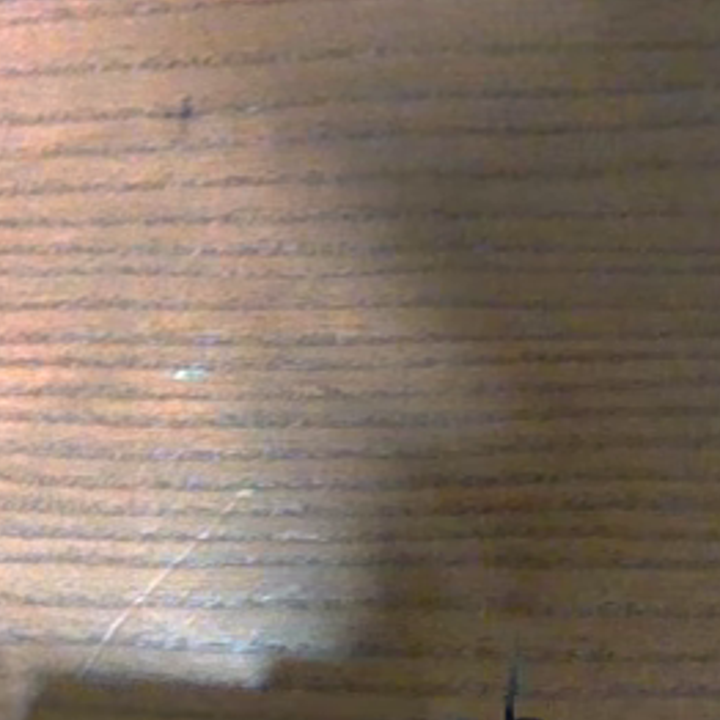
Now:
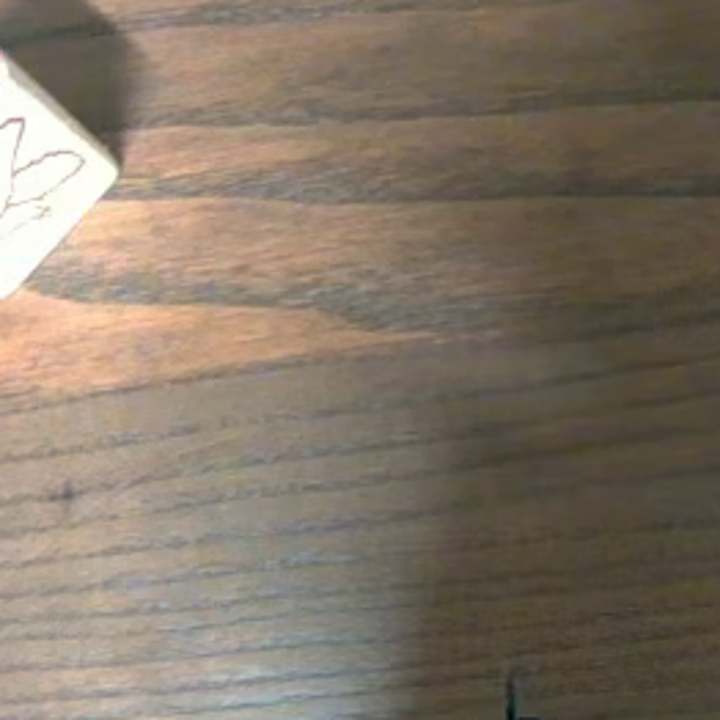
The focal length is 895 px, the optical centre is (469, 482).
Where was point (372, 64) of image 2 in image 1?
out of view
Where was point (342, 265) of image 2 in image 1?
out of view
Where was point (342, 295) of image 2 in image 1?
out of view
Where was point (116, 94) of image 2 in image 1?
out of view
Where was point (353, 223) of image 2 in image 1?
out of view
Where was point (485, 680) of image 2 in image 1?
[655, 361]
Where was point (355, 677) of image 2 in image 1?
[508, 345]
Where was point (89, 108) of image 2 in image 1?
out of view
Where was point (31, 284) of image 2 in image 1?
out of view
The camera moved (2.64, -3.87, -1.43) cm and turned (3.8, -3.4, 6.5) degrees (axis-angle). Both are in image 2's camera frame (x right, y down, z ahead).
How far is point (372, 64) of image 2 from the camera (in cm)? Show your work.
In image 1: out of view, so can't triangulate
Estimated depth ≈ 13.9 cm
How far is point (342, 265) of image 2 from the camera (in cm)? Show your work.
In image 1: out of view, so can't triangulate
Estimated depth ≈ 13.6 cm
